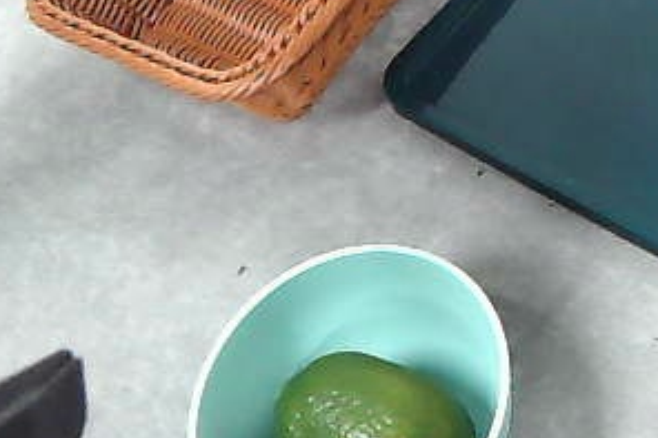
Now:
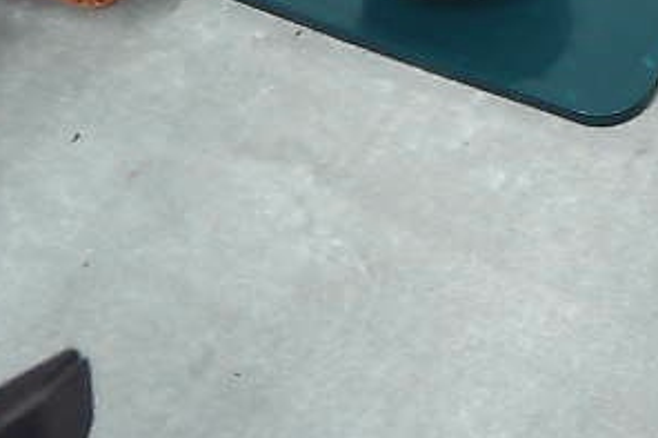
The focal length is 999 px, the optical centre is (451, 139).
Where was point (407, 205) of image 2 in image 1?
[581, 410]
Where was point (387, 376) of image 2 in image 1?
out of view
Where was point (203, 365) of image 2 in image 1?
out of view
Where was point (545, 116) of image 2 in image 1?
out of view
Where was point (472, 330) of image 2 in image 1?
out of view
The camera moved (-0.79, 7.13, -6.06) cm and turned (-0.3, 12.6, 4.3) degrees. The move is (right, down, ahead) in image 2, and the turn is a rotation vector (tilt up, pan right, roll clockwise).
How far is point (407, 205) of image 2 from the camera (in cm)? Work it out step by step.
Same point in image 1: (581, 410)
Lens distortion: small
With the camera's turn undone = (581, 410) rotated by (0.3, -12.6, -4.3) degrees = (380, 400)
Shift in y = 400 - 205 = 195 px
Pixels from centre = 400 - 139 = 261 px
Depth = (focal length × move down - pixels from centre × move ahead) / shift = (999 × 7.13 - 261 × (-6.06)) / 195 = (7122.87 - (-1581.66)) / 195 = 8704.53 / 195 = 44.6 cm
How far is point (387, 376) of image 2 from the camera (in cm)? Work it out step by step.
Same point in image 1: out of view, so can't triangulate
Depth by eye ≈ 40.2 cm
